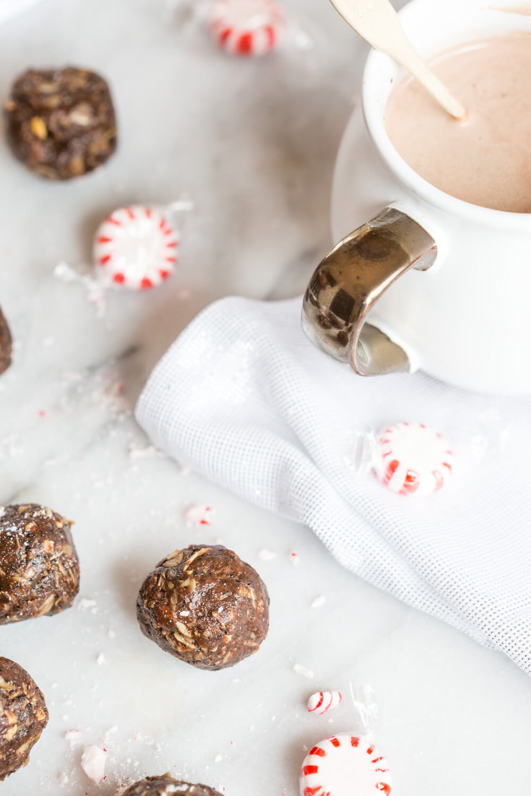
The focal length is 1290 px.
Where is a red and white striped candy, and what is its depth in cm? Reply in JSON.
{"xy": [135, 248], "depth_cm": 39.3}
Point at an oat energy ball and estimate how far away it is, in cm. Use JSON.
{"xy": [204, 606], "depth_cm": 32.5}
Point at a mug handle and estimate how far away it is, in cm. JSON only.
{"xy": [362, 291], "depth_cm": 29.2}
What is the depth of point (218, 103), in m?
0.428
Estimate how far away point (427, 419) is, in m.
0.363
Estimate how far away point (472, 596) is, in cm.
33.5
